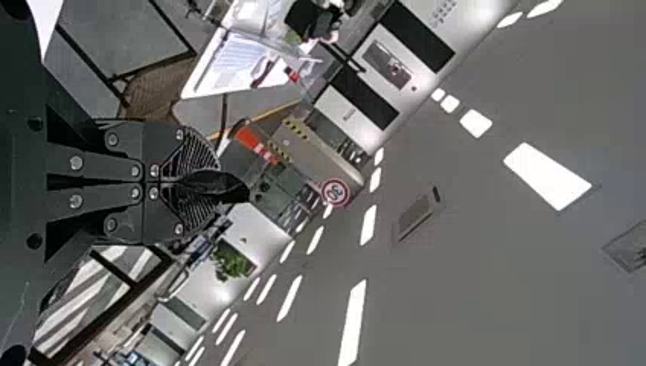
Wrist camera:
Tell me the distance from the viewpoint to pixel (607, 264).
1755 millimeters
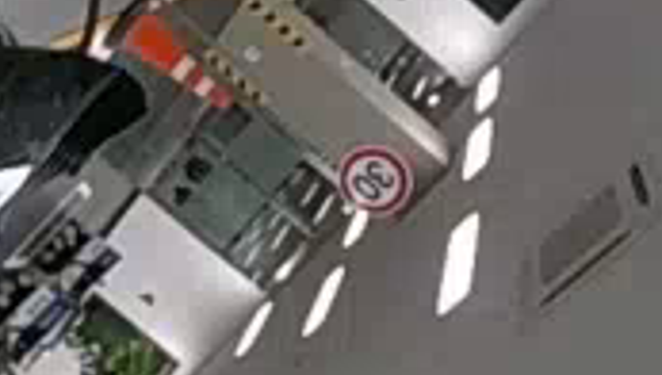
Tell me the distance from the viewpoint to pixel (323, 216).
9432 millimeters
